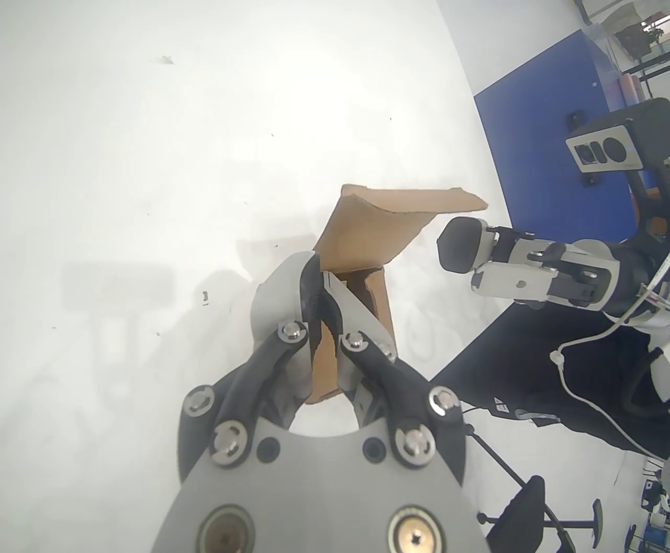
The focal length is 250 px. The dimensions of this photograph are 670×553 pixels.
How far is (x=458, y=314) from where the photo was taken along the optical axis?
36.3 centimetres

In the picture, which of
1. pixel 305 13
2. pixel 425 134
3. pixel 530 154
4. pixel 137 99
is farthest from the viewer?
pixel 530 154

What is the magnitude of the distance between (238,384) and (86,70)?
0.916 ft

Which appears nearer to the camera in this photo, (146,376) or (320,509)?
(320,509)

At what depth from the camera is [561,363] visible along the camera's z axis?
1.857 ft

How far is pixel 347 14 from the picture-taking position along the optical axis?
0.305 meters

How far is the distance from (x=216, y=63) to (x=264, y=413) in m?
0.301

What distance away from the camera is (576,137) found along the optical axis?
6.71 inches

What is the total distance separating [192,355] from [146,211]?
0.122m

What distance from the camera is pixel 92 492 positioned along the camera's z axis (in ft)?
0.526

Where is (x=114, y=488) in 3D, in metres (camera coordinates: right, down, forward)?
(-0.156, 0.157, 0.168)

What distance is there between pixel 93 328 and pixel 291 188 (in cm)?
20.2

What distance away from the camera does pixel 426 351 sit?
1.075 ft

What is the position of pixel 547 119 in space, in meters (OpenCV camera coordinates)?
(0.427, -0.301, 0.444)

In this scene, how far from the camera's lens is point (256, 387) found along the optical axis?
71 millimetres

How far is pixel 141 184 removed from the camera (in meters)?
0.194

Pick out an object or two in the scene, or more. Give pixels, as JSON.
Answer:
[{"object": "carton", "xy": [382, 299]}]

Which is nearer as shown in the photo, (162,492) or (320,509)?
(320,509)
